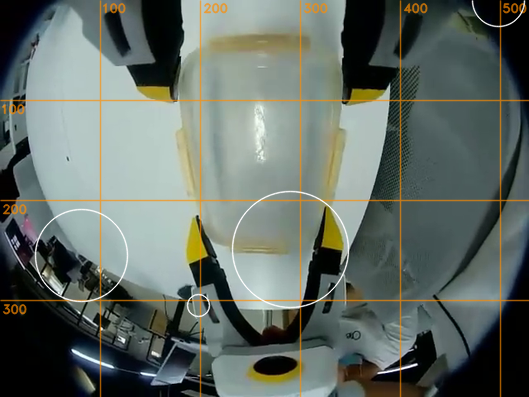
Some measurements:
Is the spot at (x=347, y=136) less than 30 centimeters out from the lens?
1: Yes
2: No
1
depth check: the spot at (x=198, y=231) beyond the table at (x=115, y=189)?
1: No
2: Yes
1
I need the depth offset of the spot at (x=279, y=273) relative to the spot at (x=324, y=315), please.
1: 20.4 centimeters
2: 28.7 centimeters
1
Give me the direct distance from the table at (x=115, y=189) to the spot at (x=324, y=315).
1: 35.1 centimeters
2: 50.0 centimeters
1
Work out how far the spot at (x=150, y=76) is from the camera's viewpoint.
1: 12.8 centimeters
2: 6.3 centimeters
2
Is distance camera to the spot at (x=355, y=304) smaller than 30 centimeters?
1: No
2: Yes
1
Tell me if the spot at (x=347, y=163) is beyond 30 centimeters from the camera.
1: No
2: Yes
1
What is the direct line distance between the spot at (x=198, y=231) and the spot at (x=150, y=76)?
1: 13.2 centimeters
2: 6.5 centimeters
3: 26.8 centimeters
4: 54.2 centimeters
1
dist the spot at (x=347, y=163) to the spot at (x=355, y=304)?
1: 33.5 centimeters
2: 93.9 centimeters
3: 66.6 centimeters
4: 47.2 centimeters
3
